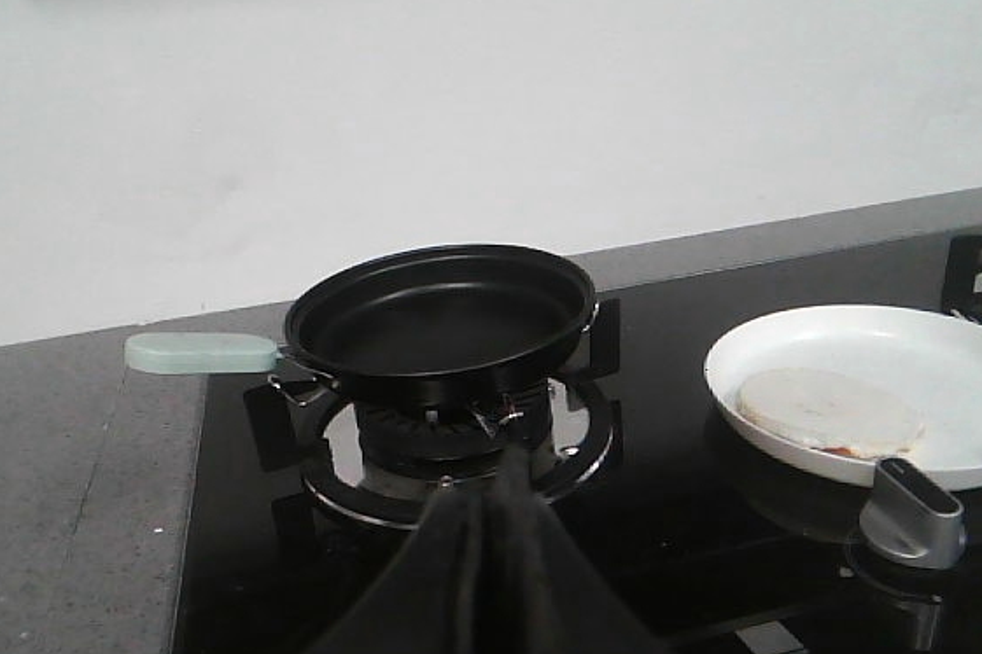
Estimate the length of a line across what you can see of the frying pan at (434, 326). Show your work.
True span ≈ 21.9 cm
Edges: (126, 357), (595, 311)
Span in the image = sqrt((595 - 126)^2 + (357 - 311)^2) = 471 px
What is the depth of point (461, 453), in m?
0.44
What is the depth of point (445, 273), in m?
0.53
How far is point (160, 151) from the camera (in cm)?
64.9
